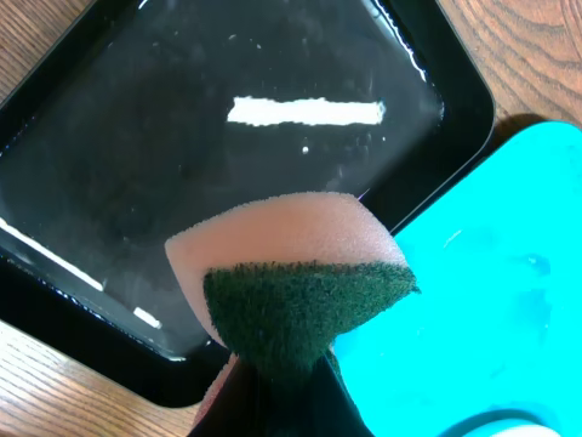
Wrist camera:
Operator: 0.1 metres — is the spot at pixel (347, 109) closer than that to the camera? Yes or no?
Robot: No
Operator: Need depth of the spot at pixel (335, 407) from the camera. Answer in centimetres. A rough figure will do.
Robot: 6 centimetres
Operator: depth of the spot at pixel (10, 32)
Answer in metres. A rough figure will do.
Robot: 0.19 metres
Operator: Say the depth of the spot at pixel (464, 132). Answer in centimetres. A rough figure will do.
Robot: 24 centimetres
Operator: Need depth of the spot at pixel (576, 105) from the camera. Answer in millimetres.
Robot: 283 millimetres
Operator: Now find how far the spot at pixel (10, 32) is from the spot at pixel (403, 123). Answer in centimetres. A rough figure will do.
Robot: 22 centimetres
